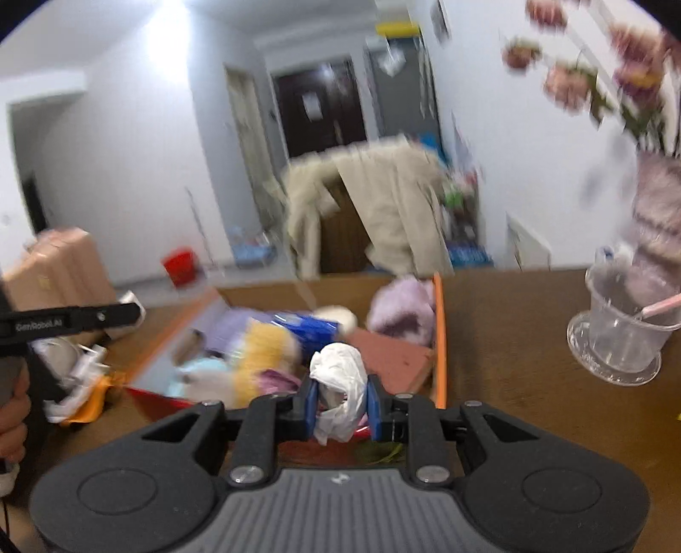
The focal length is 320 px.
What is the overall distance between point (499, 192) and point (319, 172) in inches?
34.55

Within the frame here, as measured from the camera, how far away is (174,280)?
267.2cm

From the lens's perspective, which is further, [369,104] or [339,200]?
[369,104]

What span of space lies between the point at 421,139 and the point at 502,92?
1551 mm

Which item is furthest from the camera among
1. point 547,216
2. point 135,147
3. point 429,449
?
point 135,147

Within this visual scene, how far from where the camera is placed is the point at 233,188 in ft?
9.206

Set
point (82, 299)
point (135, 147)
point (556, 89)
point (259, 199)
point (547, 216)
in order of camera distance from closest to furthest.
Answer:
point (556, 89), point (82, 299), point (547, 216), point (135, 147), point (259, 199)

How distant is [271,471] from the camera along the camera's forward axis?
5.8 centimetres

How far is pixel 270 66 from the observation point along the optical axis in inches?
137.53

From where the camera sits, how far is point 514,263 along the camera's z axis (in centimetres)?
119.2

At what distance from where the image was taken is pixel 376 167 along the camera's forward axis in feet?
2.985

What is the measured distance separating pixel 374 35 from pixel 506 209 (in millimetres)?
3773

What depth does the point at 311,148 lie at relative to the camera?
4.168m

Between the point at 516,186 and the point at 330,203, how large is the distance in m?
0.760

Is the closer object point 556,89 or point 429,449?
point 429,449

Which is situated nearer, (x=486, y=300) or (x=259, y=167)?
(x=486, y=300)

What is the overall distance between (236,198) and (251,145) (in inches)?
40.31

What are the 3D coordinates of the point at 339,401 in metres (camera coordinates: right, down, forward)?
(-0.001, 0.040, 0.131)

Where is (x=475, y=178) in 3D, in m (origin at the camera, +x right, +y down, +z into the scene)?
(0.778, -0.760, 1.631)

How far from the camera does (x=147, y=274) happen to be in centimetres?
297.0

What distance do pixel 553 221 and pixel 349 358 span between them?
98.4cm

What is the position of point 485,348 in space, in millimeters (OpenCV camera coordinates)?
(170, 48, 348)

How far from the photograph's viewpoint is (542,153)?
777 millimetres
